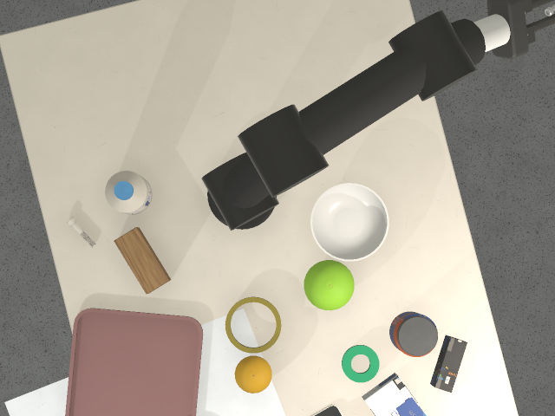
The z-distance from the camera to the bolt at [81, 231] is 2.47 m.
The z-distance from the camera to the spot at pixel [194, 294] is 2.48 m.
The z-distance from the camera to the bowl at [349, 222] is 2.48 m.
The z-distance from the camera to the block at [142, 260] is 2.42 m.
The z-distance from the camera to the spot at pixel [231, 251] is 2.48 m.
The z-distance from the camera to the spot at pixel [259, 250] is 2.48 m.
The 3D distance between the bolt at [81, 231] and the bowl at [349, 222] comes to 0.45 m.
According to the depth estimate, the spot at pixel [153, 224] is 2.48 m from the camera.
